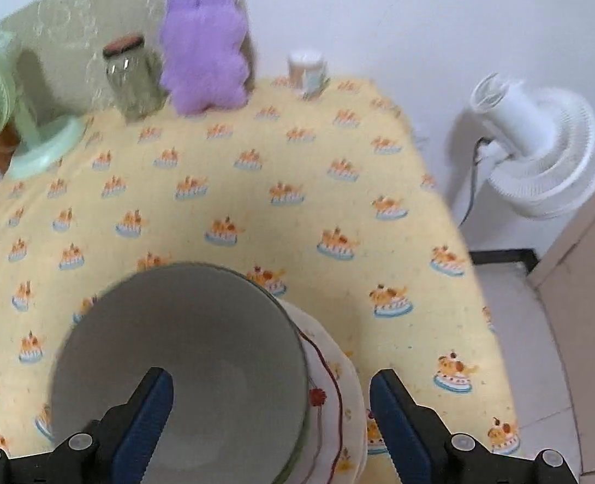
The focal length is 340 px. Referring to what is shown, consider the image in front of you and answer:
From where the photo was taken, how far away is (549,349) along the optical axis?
0.95m

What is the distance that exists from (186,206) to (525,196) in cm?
55.0

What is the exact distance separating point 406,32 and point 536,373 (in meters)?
1.12

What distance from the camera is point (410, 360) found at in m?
0.26

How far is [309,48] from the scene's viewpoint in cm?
53.4

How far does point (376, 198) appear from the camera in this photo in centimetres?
37.0

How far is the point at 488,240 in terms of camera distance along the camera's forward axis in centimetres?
107.8

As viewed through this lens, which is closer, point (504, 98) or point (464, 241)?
point (504, 98)

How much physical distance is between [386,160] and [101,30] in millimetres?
524

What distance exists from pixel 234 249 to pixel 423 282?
0.18 m

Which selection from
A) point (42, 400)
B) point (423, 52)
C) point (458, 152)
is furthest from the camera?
point (458, 152)

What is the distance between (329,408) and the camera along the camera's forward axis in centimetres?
18.9

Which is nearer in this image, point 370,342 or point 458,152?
point 370,342

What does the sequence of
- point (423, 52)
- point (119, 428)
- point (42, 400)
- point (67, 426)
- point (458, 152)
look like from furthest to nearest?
point (458, 152), point (423, 52), point (42, 400), point (67, 426), point (119, 428)

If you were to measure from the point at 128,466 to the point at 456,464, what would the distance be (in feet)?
0.27

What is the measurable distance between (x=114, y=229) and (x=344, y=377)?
0.30 metres

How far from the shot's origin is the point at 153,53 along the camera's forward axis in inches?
19.13

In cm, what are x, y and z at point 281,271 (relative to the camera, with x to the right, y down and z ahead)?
(-1.5, 2.7, 31.1)

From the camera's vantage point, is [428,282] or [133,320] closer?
[133,320]

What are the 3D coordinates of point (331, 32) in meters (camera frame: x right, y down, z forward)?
(0.066, -0.373, 0.512)

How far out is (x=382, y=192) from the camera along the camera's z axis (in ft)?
1.24

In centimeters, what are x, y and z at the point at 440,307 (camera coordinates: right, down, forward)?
(13.2, 5.6, 28.6)

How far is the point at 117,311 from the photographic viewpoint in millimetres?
149
